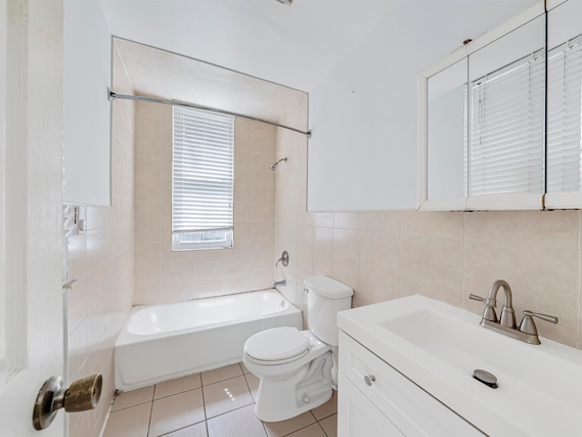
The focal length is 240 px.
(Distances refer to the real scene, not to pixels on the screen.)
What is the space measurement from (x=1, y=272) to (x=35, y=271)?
6cm

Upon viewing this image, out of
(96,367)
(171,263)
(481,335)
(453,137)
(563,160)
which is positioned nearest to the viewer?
(563,160)

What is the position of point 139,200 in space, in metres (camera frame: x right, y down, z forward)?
(-1.46, -0.18, 2.40)

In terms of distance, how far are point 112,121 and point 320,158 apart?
1488 millimetres

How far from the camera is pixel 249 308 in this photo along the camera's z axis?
8.72 ft

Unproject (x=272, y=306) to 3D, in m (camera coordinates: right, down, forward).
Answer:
(-0.19, 0.96, 2.64)

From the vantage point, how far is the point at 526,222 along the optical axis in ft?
2.70

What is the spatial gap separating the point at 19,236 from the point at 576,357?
1287mm

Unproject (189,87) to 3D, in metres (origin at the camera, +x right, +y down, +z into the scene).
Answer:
(-0.91, -1.18, 2.22)

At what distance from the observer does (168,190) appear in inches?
99.1

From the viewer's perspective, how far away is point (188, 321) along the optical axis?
7.94 feet

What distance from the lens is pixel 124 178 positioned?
2.00 m

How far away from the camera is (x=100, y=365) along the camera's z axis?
56.3 inches

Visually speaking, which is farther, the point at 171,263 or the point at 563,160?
the point at 171,263

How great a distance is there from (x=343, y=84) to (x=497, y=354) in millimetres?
1745

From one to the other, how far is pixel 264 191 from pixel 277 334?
1690 mm

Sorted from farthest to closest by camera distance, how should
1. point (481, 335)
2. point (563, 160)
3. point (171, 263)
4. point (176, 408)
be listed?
point (171, 263), point (176, 408), point (481, 335), point (563, 160)

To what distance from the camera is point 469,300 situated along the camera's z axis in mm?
986

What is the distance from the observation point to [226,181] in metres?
2.75

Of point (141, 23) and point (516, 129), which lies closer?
point (516, 129)

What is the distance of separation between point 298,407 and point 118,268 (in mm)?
1590

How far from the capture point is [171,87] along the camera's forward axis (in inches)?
87.9

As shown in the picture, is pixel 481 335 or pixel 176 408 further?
pixel 176 408
